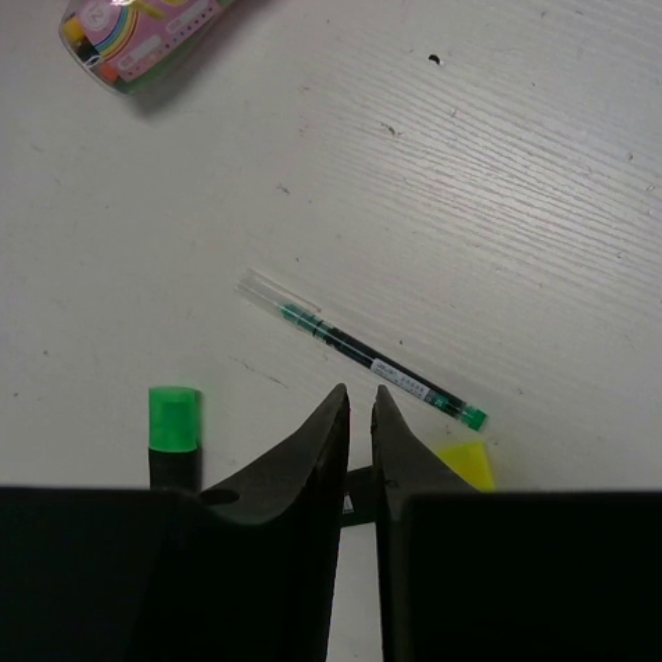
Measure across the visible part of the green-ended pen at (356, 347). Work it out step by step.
Real span ≈ 14.3 cm
Edge pixels: (242, 279), (482, 422)
Span in the image = √((482 - 242)² + (422 - 279)²) = 279 px
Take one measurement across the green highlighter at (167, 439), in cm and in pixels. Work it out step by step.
Real span ≈ 2.6 cm
Edge pixels: (149, 439), (199, 439)
Span in the image = 199 - 149 = 50 px
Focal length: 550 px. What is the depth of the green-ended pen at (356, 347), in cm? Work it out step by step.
Depth = focal length × real span / span in the image = 550 × 14.3 / 279 = 28.2 cm
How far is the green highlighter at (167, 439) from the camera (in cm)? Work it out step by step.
Depth = focal length × real span / span in the image = 550 × 2.6 / 50 = 28.6 cm
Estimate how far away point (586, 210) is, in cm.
24.1
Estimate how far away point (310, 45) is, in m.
0.271
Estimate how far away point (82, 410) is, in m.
0.316
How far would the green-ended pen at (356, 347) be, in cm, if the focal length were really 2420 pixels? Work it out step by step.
Depth = focal length × real span / span in the image = 2420 × 14.3 / 279 = 124.0 cm
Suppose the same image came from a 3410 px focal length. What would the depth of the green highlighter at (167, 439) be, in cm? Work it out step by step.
Depth = focal length × real span / span in the image = 3410 × 2.6 / 50 = 177.3 cm
